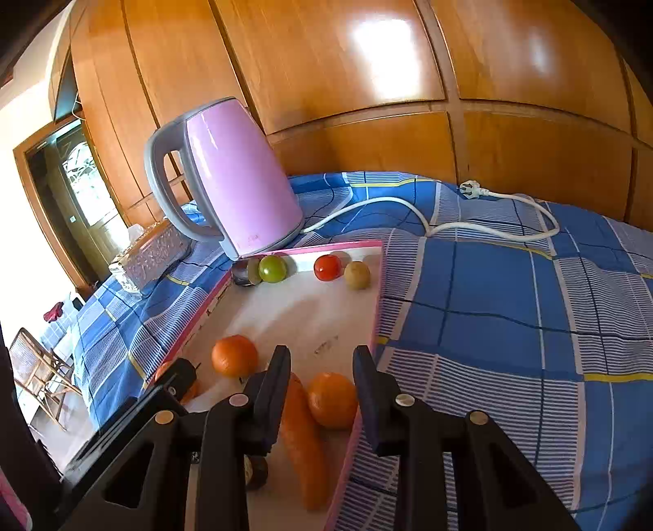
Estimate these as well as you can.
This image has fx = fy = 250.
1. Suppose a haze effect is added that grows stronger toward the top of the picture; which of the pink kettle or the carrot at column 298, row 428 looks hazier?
the pink kettle
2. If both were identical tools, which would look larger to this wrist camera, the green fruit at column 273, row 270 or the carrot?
the carrot
